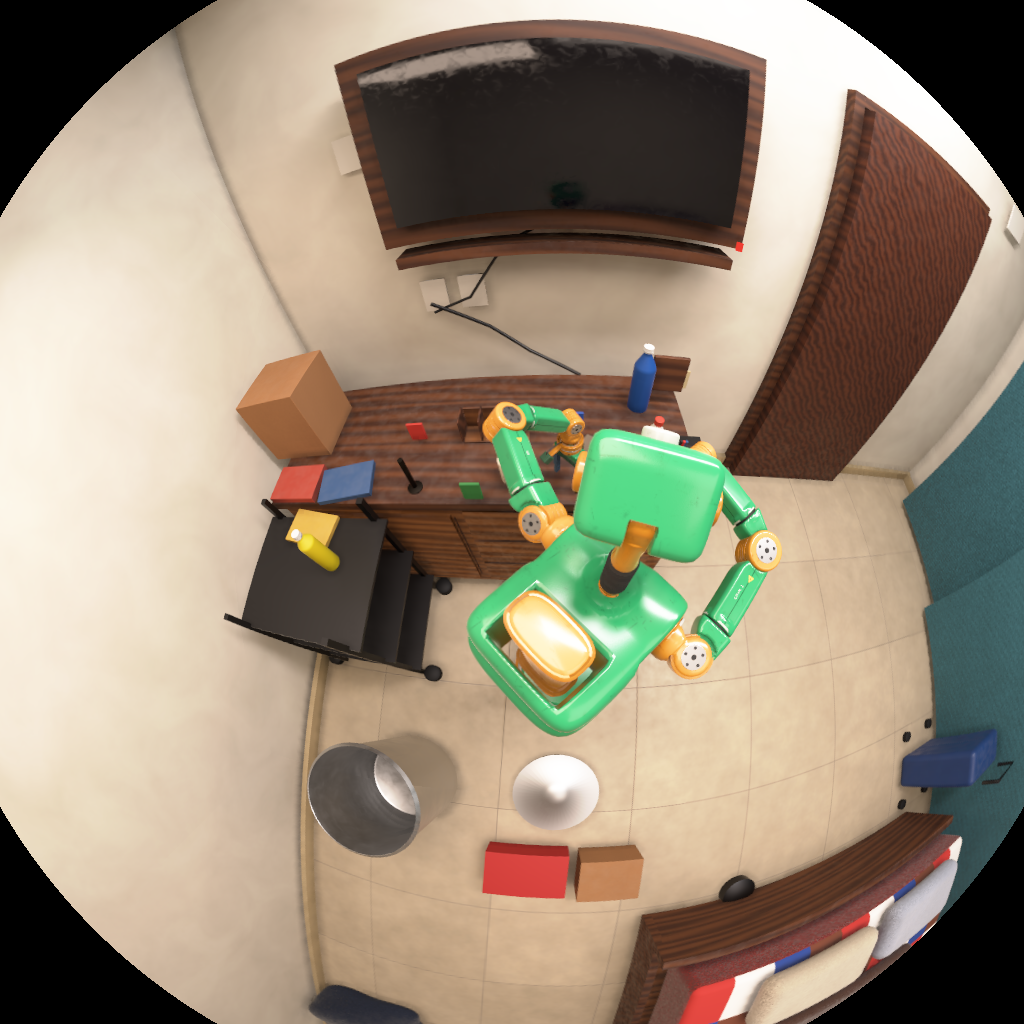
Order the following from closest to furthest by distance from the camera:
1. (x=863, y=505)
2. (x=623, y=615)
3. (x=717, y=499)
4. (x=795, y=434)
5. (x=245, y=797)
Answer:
(x=717, y=499) → (x=623, y=615) → (x=245, y=797) → (x=795, y=434) → (x=863, y=505)

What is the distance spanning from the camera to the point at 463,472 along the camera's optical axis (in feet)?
3.713

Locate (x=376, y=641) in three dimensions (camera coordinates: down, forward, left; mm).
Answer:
(475, 1183, 496)

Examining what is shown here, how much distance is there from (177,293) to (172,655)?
3.953 ft

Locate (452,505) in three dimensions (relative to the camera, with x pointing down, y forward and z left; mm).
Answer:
(-20, 1085, 183)

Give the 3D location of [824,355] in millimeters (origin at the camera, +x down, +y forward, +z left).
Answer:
(-709, 1059, -1416)

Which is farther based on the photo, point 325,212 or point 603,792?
point 603,792

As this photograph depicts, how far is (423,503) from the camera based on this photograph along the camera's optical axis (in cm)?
108.8

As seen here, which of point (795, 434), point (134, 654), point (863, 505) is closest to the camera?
point (134, 654)

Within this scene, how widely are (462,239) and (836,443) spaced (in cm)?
227.0

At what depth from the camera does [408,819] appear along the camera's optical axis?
1117mm

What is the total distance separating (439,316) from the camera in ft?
4.320

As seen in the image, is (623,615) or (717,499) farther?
(623,615)

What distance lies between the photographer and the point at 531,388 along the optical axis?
1.303 meters

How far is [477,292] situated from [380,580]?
3.843 ft

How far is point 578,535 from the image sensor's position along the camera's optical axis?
0.581 m

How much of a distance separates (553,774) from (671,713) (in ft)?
1.960

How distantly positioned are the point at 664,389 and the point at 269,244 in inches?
66.41

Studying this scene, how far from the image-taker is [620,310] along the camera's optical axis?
1231mm

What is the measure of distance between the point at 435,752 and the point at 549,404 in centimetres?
149.0

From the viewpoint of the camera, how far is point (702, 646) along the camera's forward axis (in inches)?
18.96

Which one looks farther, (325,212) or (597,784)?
(597,784)

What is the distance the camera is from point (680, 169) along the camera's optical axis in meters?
0.559
